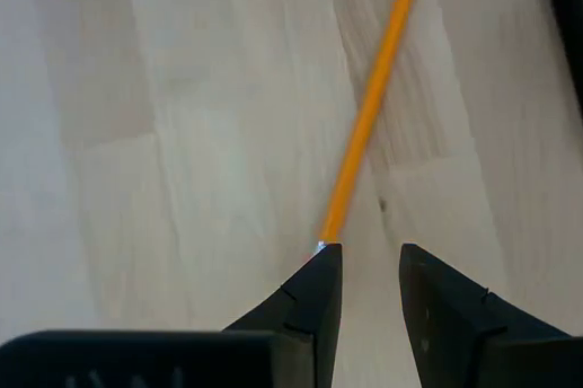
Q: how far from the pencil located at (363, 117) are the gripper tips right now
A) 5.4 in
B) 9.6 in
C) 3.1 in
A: C
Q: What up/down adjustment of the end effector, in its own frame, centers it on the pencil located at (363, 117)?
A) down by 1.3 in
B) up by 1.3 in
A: B
